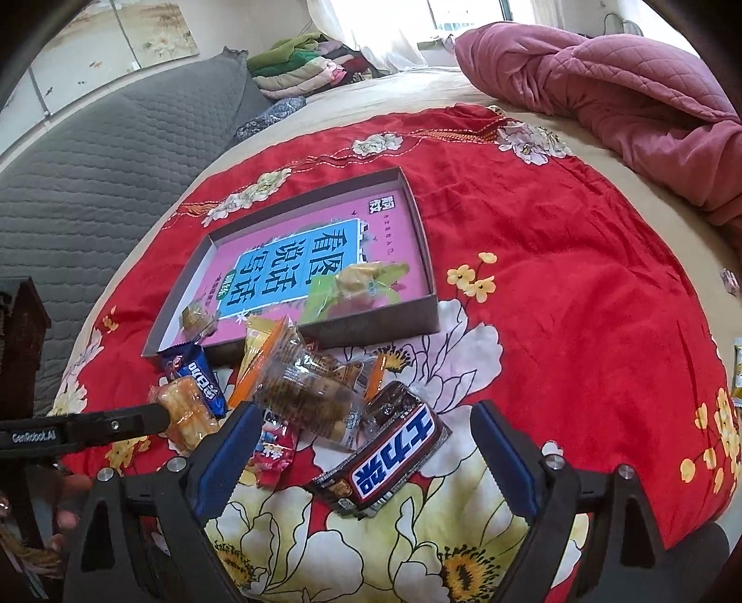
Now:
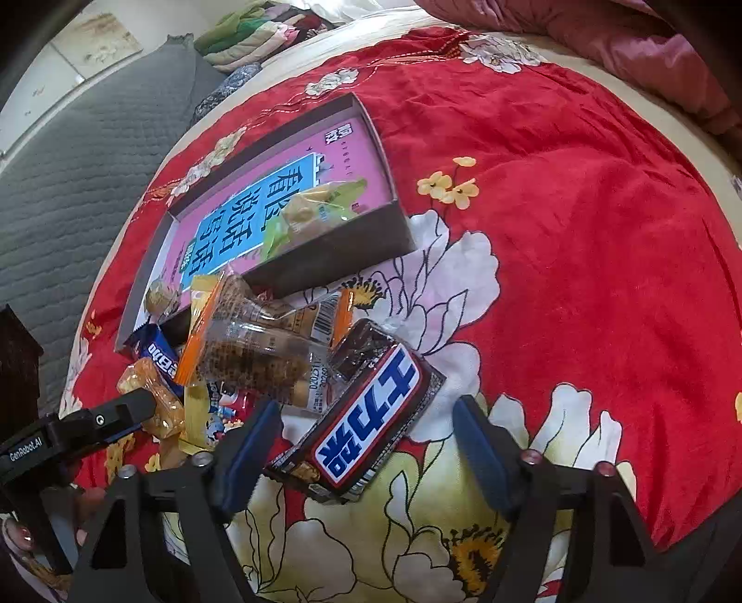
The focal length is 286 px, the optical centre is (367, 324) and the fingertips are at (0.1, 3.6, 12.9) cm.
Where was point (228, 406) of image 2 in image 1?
[271, 431]
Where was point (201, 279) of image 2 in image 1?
[256, 319]
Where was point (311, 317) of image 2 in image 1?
[355, 373]
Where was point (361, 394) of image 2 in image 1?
[392, 436]
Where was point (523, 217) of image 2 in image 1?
[526, 316]
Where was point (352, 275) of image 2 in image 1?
[387, 343]
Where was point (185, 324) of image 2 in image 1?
[224, 351]
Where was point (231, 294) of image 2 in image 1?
[294, 343]
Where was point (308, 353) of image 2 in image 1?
[350, 400]
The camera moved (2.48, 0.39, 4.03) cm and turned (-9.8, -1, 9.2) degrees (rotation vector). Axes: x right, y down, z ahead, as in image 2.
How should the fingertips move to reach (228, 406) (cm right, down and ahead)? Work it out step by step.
In image 1: (271, 431)
Lens distortion: too large to triangulate
Depth ~ 13.5 cm
Right of the camera ~ -7.4 cm
Down from the camera ~ 4.3 cm
From the fingertips = (right, down, depth) - fingertips = (-7.4, 4.3, 13.5) - (0.1, 3.6, 12.9) = (-7.5, 0.7, 0.6) cm
Between the fingers? no
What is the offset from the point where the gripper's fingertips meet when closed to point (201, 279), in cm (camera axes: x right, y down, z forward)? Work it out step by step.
In image 1: (256, 319)
Lens distortion: too large to triangulate
Depth ~ 15.4 cm
Right of the camera ~ -10.4 cm
Down from the camera ~ -2.8 cm
From the fingertips = (right, down, depth) - fingertips = (-10.4, -2.8, 15.4) - (0.1, 3.6, 12.9) = (-10.5, -6.4, 2.5) cm
Between the fingers? no
